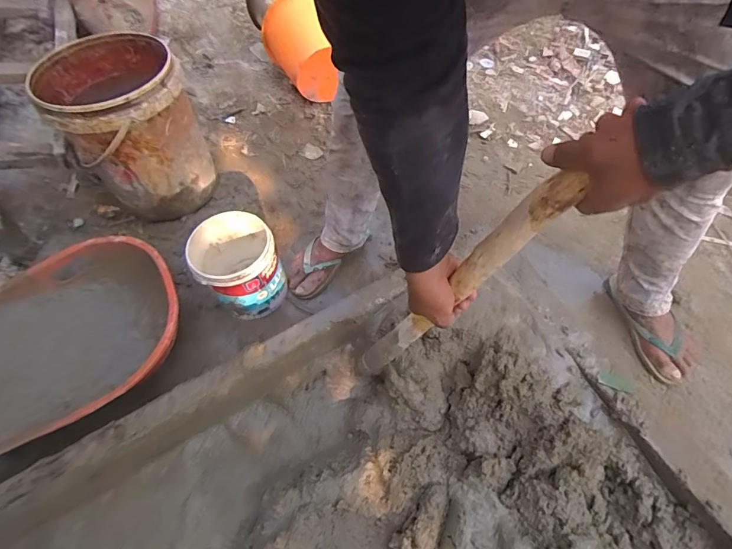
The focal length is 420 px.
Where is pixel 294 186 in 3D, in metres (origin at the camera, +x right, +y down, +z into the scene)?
(-0.204, -0.257, 1.233)

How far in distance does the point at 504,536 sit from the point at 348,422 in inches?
13.57

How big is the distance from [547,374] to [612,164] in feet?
1.85

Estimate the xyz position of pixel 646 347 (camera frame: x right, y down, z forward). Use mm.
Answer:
(597, 156, 870)

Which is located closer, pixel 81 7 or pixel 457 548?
pixel 457 548

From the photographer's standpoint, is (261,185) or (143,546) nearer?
(143,546)

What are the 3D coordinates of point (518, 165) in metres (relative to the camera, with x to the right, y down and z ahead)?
(0.445, -0.318, 1.210)

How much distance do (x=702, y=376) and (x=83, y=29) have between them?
2.12 meters

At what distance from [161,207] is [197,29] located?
0.95m

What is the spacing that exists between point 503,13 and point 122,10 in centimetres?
151.2

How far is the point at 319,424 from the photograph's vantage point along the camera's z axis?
2.900 feet

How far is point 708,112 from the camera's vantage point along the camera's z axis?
26.1 cm

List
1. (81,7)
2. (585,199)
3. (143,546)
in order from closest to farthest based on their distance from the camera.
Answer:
1. (585,199)
2. (143,546)
3. (81,7)

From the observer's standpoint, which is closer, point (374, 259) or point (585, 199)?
point (585, 199)

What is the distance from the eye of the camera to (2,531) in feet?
2.43

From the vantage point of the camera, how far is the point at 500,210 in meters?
1.17

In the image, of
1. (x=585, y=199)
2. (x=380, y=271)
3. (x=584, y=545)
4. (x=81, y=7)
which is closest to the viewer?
(x=585, y=199)

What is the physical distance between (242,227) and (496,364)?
617 millimetres

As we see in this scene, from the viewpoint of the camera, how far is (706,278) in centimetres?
100.6

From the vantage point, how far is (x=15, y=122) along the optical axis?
1446 mm

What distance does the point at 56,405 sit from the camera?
87.6 cm

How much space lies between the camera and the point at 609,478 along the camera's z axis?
732 mm

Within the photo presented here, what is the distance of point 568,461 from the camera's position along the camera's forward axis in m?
0.69
